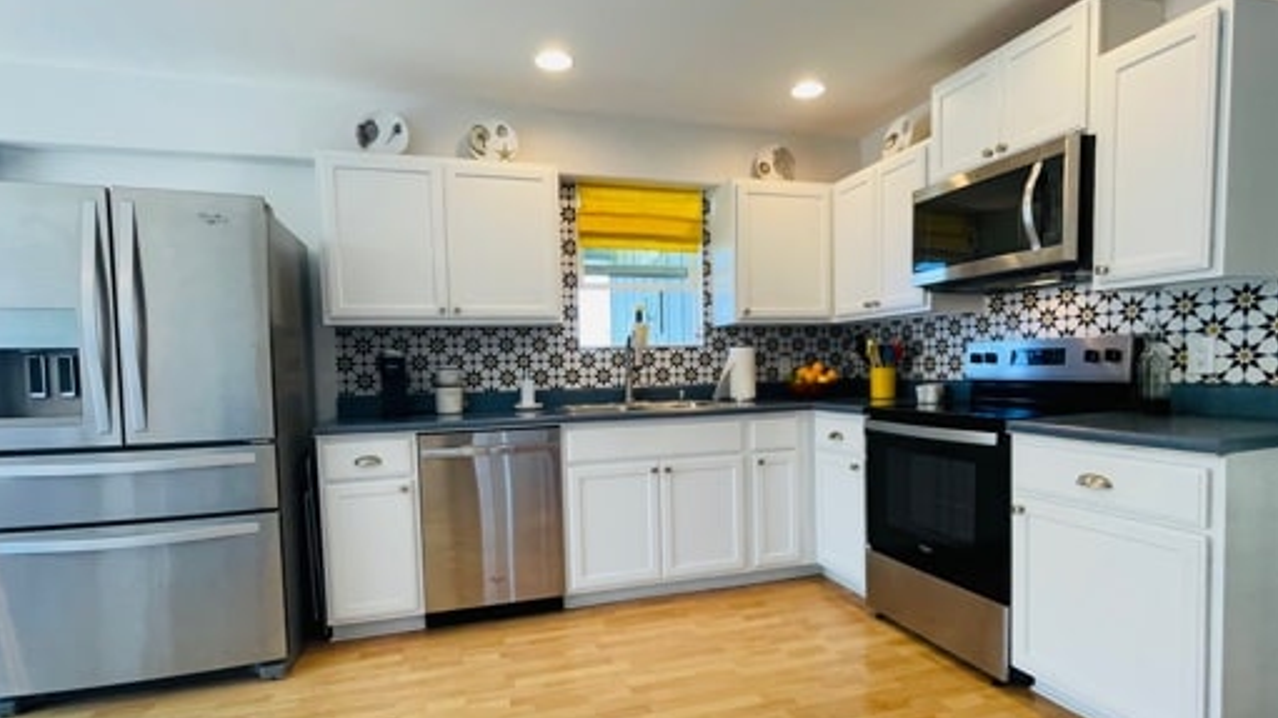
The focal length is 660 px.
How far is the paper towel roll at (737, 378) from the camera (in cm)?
367.0
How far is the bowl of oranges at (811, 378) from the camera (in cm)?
375.8
